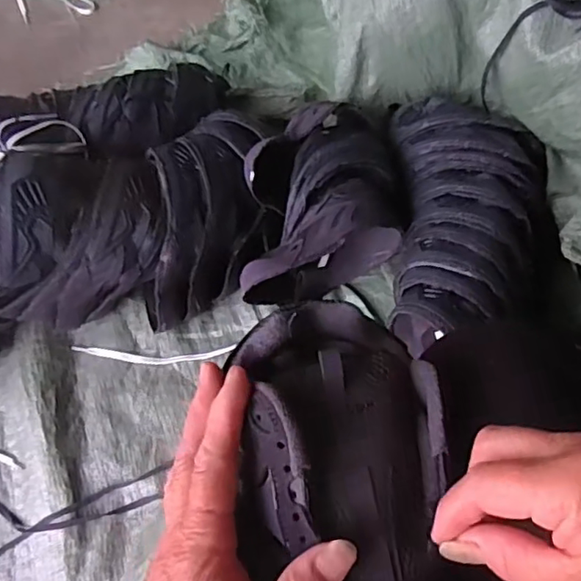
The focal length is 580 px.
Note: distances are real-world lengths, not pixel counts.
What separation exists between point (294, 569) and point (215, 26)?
100.2 cm

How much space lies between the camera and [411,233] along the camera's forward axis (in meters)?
0.716

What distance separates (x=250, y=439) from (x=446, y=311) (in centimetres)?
39.4

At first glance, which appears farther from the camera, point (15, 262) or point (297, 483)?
point (15, 262)

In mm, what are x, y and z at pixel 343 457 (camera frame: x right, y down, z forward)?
(28, 83, 277)

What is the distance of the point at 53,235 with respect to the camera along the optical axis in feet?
2.259

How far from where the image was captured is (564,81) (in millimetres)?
642

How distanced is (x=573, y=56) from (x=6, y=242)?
640 mm

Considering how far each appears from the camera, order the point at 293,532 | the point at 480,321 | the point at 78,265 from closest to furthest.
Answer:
the point at 293,532, the point at 480,321, the point at 78,265

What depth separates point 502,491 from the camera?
212 millimetres

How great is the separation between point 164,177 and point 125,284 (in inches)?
5.56

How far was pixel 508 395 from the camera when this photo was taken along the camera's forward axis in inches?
24.05

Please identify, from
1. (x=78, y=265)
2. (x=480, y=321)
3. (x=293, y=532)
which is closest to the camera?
(x=293, y=532)

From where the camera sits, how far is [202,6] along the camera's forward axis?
115.1 cm

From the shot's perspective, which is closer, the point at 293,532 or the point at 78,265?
the point at 293,532

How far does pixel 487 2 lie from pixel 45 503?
79.1cm

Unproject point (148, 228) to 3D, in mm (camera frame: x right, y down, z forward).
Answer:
(-158, -67, 720)

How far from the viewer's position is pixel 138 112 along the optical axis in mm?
809

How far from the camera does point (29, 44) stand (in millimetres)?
1137

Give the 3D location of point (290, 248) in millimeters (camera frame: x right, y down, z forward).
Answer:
(7, -42, 661)

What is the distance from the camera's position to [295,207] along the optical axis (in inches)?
27.83

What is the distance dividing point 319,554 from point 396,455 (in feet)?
0.208
